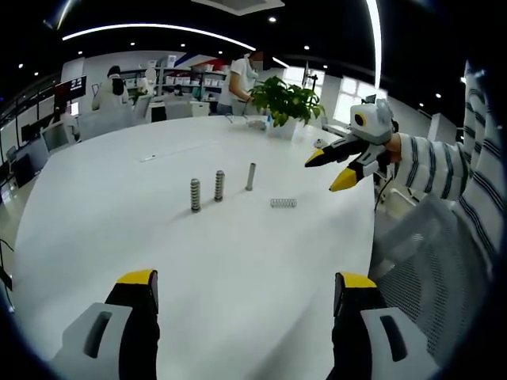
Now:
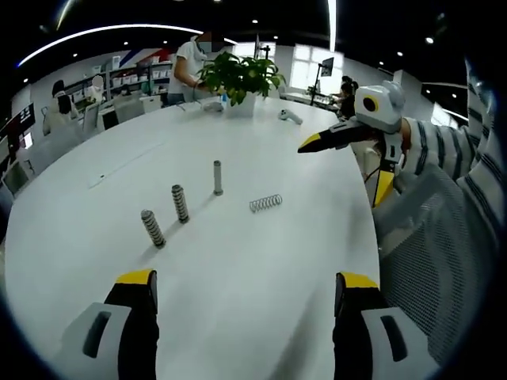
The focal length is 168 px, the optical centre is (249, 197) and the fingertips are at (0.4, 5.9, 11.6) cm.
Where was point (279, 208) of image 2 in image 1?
[293, 210]
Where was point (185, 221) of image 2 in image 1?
[219, 200]
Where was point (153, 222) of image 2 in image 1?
[197, 189]
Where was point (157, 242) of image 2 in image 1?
[194, 207]
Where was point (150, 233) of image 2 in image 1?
[191, 198]
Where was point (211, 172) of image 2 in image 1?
[246, 171]
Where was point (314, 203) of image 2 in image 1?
[323, 212]
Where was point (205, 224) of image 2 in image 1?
[234, 207]
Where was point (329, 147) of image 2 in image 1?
[331, 161]
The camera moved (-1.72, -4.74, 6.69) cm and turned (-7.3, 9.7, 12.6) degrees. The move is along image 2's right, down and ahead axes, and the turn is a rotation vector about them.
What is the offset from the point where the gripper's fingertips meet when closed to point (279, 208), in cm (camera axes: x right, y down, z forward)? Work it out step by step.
In image 1: (293, 210)
Lens distortion: small
Corrected for the turn = (293, 210) rotated by (7.3, -9.7, -12.6) degrees = (263, 182)
Parallax in y = 182 − 208 = -26 px
Pixels from centre = 182 − 197 = -15 px
Depth = (focal length × move down − pixels from centre × move ahead) ÷ parallax = (168 × (-4.74) − (-15) × 6.69) ÷ (-26) = (-796.32 − (-100.35)) ÷ (-26) = -695.97 ÷ (-26) = 26.8 cm
Right of the camera ≈ 4.7 cm
Down from the camera ≈ 1.9 cm
Offset = (right, down, depth) − fingertips = (4.7, 1.9, 26.8) − (0.4, 5.9, 11.6) = (4.3, -4.0, 15.2) cm
Between the fingers? no
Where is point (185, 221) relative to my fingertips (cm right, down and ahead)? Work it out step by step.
In image 1: (219, 200)
Lens distortion: small
Corrected for the turn = (219, 200) rotated by (7.3, -9.7, -12.6) degrees = (188, 188)
Parallax in y = 188 − 221 = -33 px
Pixels from centre = 188 − 197 = -9 px
Depth = (focal length × move down − pixels from centre × move ahead) ÷ parallax = (168 × (-4.74) − (-9) × 6.69) ÷ (-33) = (-796.32 − (-60.21)) ÷ (-33) = -736.11 ÷ (-33) = 22.3 cm
Right of the camera ≈ -9.0 cm
Down from the camera ≈ 3.4 cm
Offset = (right, down, depth) − fingertips = (-9.0, 3.4, 22.3) − (0.4, 5.9, 11.6) = (-9.4, -2.5, 10.7) cm
Between the fingers? no
